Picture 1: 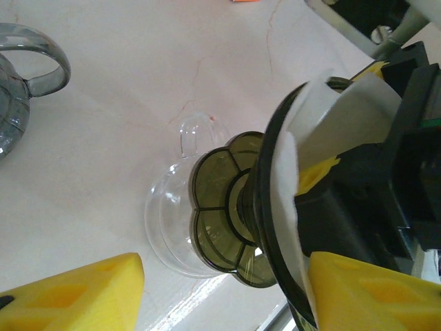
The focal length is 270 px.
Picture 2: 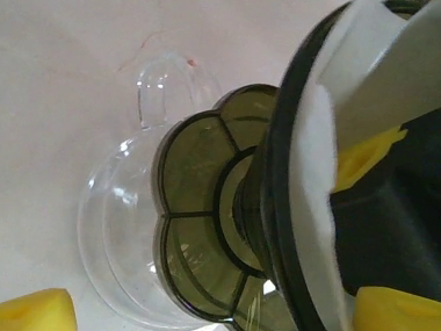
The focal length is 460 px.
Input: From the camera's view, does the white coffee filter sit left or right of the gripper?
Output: Right.
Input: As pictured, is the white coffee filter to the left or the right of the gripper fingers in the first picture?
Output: Right.
